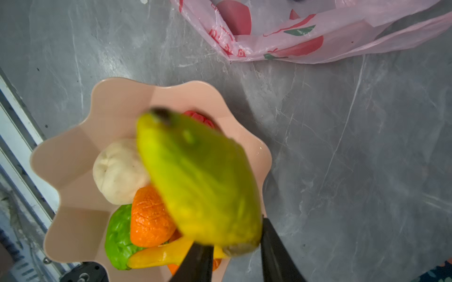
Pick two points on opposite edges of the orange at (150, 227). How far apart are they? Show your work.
Real size ~ 4.6 cm
Opposite edges: (134, 197), (159, 244)
Apparent size = sqrt((159 - 134)**2 + (244 - 197)**2) = 53 px
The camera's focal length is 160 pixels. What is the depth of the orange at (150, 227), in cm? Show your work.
Depth = focal length * real size / apparent size = 160 * 4.6 / 53 = 13.9 cm
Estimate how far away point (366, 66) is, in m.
0.25
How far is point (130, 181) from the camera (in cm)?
15.9
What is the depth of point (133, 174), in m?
0.16
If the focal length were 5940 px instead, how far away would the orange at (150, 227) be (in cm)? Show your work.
Depth = focal length * real size / apparent size = 5940 * 4.6 / 53 = 515.5 cm
